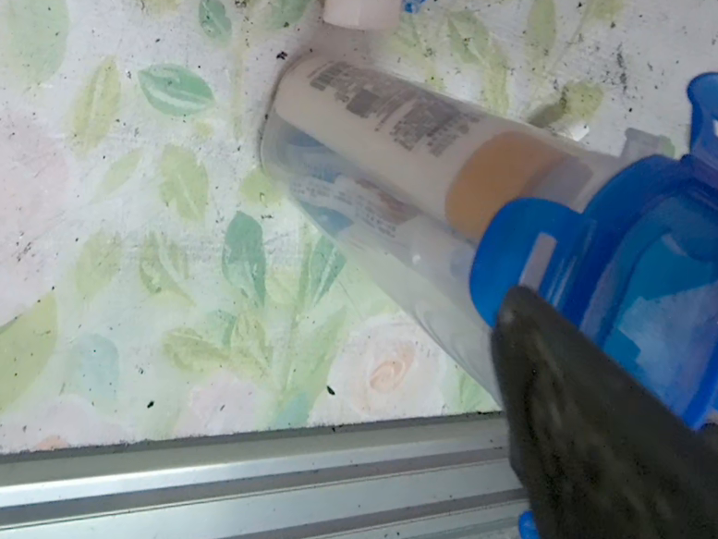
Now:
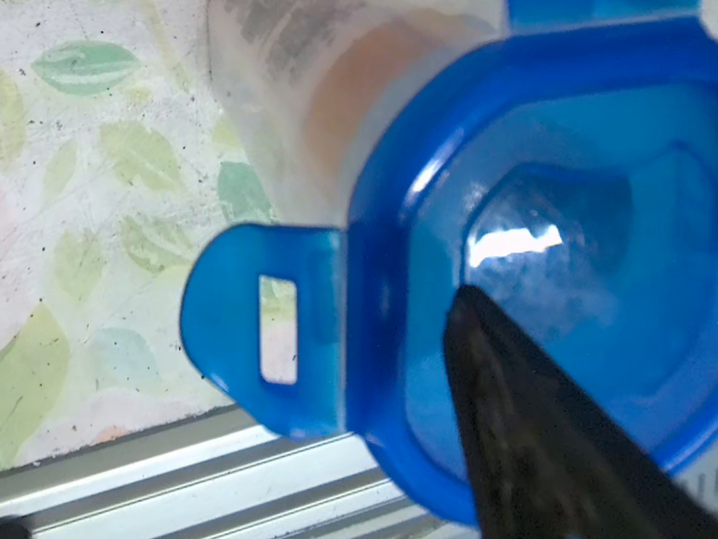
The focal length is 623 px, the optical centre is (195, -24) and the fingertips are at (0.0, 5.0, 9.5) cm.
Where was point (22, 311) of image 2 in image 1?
[33, 293]
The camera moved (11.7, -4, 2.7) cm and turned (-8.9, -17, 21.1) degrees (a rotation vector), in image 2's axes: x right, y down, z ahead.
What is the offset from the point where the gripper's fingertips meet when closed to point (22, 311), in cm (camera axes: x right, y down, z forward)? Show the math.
In image 1: (33, 293)
Lens distortion: small
Corrected for the turn = (33, 293) rotated by (8.9, 17, -21.1) degrees = (320, 180)
Disparity in x = 320 - 22 = 298 px
Pixels from centre = 320 - 195 = 125 px
Depth = (focal length * move right - pixels from centre * move ahead) / disparity = (623 * 11.7 - 125 * 2.7) / 298 = (7289.1 - 337.5) / 298 = 6951.6 / 298 = 23.3 cm
Right of the camera ≈ -6.5 cm
Down from the camera ≈ 11.7 cm
Offset = (right, down, depth) - fingertips = (-6.5, 11.7, 23.3) - (0.0, 5.0, 9.5) = (-6.5, 6.7, 13.8) cm
Is that point where the fingertips would close? no
